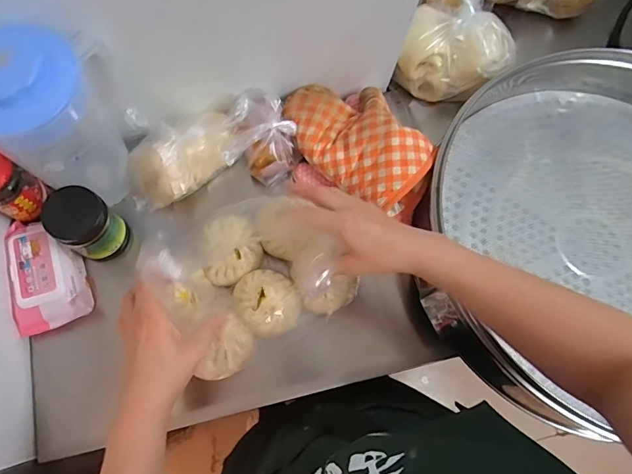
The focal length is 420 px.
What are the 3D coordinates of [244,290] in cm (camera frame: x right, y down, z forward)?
(-9.0, 6.7, 51.3)

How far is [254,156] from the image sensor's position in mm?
585

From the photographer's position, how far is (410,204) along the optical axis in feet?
1.857

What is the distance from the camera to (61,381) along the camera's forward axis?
20.33 inches

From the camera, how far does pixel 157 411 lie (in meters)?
0.363

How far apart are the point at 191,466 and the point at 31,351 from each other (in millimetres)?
840

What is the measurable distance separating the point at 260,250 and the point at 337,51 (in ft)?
0.986

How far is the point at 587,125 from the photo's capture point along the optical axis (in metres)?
0.676

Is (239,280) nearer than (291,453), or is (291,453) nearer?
(291,453)

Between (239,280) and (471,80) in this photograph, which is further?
(471,80)

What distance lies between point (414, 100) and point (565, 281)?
1.143 ft

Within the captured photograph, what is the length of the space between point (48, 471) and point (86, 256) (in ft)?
0.867

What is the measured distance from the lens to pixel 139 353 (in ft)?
1.262

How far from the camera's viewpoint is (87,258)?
55.4 cm

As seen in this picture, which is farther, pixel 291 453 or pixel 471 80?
pixel 471 80

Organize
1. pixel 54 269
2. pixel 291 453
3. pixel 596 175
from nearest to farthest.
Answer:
pixel 291 453 → pixel 54 269 → pixel 596 175

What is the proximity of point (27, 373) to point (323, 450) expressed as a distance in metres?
0.382

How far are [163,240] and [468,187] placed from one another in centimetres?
46.9

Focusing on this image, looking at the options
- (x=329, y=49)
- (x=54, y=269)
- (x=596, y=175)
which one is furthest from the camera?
(x=596, y=175)

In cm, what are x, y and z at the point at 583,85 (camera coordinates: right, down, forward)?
(42.7, -24.3, 70.6)

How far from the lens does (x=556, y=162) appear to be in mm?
664

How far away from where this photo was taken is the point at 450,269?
0.403 meters

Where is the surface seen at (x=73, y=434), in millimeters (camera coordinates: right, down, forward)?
(-309, 250, 506)
